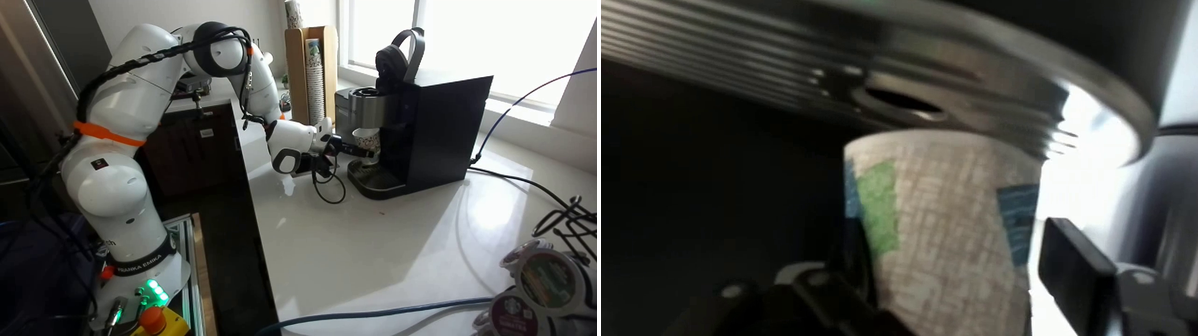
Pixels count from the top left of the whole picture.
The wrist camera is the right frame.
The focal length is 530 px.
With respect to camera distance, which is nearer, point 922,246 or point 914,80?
point 914,80

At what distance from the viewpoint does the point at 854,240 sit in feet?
0.470

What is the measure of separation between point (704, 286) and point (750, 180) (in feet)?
0.145

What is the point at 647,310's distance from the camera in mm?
190

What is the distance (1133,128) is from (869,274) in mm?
77

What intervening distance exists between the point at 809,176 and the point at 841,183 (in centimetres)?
1.2

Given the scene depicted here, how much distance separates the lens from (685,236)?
194 millimetres

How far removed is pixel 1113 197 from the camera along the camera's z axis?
0.830 feet

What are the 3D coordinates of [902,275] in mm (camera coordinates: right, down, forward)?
(1, 30, 145)

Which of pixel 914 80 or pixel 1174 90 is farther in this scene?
pixel 1174 90

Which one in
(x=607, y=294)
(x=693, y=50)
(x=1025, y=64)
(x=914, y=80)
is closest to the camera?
(x=1025, y=64)

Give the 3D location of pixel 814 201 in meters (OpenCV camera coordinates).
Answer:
(-0.033, 0.013, 0.203)

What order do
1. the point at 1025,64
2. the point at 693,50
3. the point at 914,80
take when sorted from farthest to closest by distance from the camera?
the point at 693,50
the point at 914,80
the point at 1025,64

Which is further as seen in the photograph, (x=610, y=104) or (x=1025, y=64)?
(x=610, y=104)

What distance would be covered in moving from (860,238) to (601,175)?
0.363 feet

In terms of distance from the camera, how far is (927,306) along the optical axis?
143 mm

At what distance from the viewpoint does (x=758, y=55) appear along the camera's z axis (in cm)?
13.0

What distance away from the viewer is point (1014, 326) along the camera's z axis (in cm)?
14.9

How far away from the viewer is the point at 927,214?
0.479ft

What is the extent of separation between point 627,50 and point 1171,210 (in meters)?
0.211

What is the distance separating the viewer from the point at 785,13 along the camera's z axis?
9.5 centimetres

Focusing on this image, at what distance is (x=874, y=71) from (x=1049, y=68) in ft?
0.131

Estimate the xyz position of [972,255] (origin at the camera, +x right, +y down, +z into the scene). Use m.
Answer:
(0.020, 0.024, 0.146)
